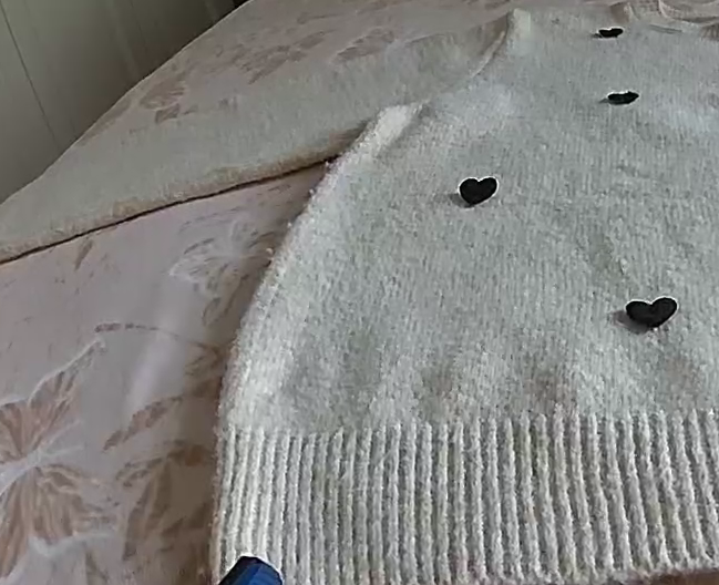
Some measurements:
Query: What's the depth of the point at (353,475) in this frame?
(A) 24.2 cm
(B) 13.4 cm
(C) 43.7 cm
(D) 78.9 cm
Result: (A) 24.2 cm
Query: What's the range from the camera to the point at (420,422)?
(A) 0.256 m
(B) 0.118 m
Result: (A) 0.256 m
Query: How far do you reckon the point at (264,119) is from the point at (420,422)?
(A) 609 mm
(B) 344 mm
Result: (B) 344 mm
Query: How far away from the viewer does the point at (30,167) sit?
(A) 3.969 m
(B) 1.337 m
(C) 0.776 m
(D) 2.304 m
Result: (B) 1.337 m
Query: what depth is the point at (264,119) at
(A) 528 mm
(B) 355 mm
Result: (A) 528 mm
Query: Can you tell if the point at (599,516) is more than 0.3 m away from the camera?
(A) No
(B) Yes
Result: (A) No
